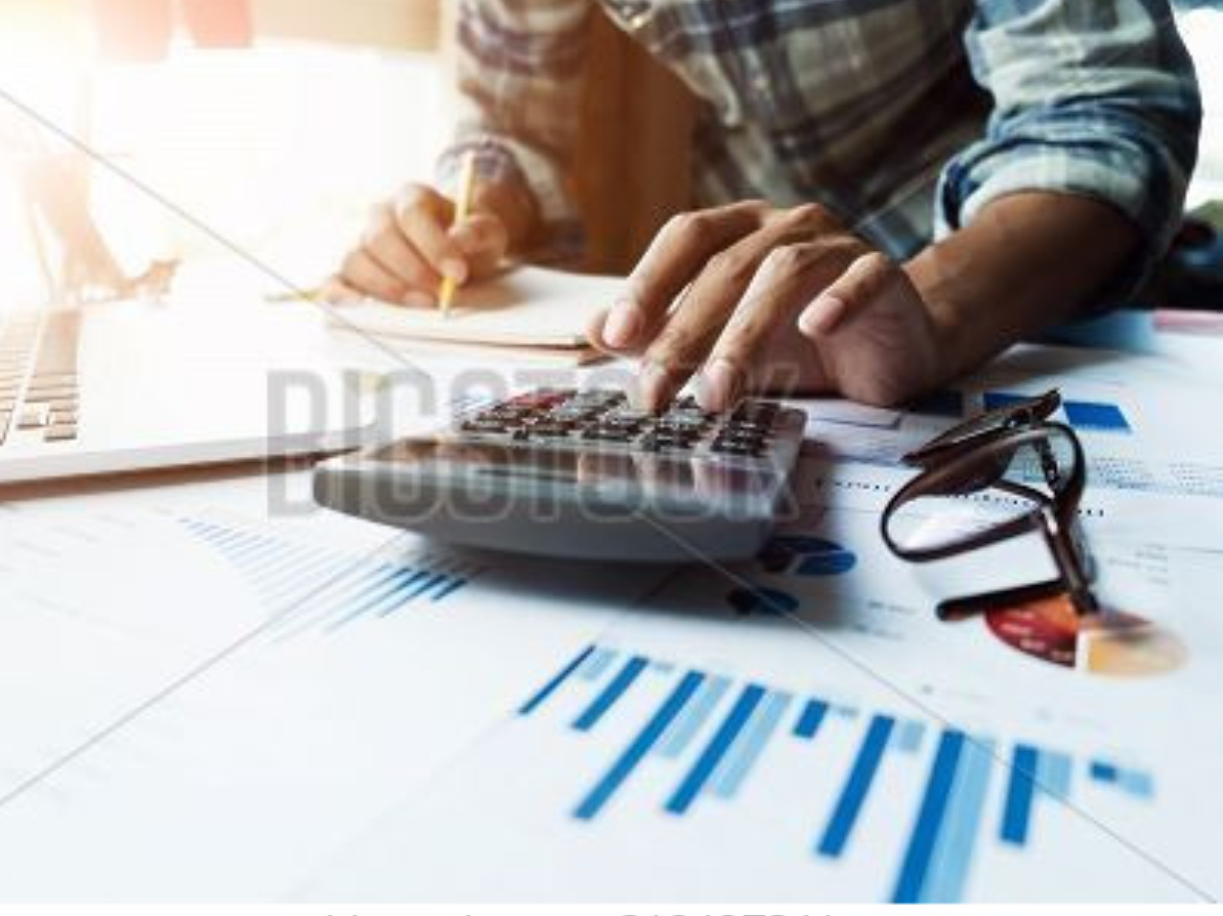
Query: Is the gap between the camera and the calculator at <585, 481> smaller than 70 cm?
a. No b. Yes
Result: b
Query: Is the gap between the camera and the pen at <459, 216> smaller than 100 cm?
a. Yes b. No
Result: a
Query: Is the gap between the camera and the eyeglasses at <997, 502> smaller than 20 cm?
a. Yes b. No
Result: b
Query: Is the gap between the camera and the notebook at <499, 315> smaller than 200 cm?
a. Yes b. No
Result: a
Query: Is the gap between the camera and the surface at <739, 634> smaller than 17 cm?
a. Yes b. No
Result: b
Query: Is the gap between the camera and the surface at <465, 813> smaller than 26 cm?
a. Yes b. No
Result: b
